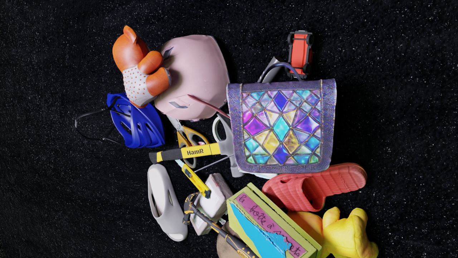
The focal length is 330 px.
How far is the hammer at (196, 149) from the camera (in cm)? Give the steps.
Opposite edges: (148, 153), (234, 153)
True span across the view ≈ 23.9 cm
Span in pixels = 234 − 148 = 86 px
Distance from the camera = focal length × true span ÷ span in pixels = 330 × 23.9 ÷ 86 = 91.7 cm
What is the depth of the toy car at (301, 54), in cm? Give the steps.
Opposite edges: (303, 30), (303, 79)
True span across the view ≈ 10.3 cm
Span in pixels = 79 − 30 = 49 px
Distance from the camera = focal length × true span ÷ span in pixels = 330 × 10.3 ÷ 49 = 69.4 cm
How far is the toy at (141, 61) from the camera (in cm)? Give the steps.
Opposite edges: (124, 26), (154, 98)
True span across the view ≈ 18.4 cm
Span in pixels = √((154 − 124)² + (98 − 26)²) = 78 px
Distance from the camera = focal length × true span ÷ span in pixels = 330 × 18.4 ÷ 78 = 77.8 cm
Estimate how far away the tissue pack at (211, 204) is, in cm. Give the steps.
Opposite edges: (225, 181), (195, 231)
True span across the view ≈ 16.7 cm
Span in pixels = √((225 − 195)² + (231 − 181)²) = 58 px
Distance from the camera = focal length × true span ÷ span in pixels = 330 × 16.7 ÷ 58 = 95.0 cm
